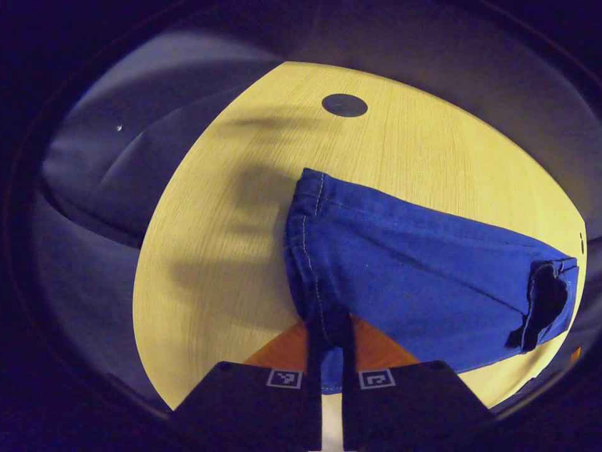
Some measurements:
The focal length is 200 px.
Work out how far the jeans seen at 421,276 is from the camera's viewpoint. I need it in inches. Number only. 5.5
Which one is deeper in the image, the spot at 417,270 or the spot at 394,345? spot at 417,270
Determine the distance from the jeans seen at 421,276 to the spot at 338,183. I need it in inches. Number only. 4.4
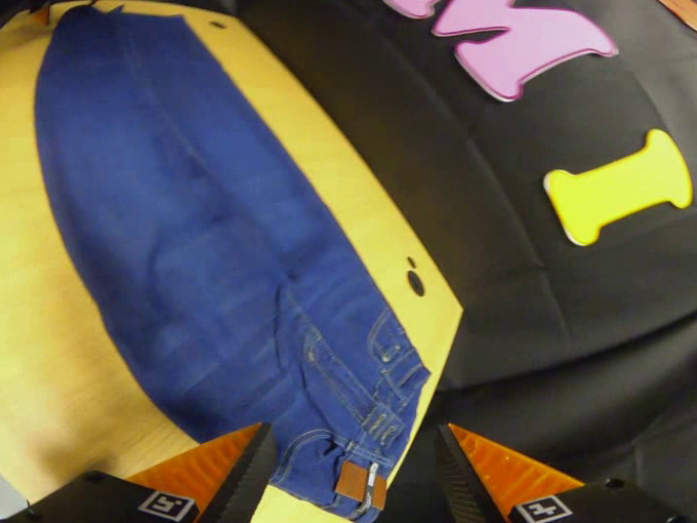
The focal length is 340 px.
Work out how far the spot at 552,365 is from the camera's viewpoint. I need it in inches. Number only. 24.9
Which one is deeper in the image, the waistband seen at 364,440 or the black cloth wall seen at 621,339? black cloth wall
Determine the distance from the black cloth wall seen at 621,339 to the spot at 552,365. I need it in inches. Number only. 7.4
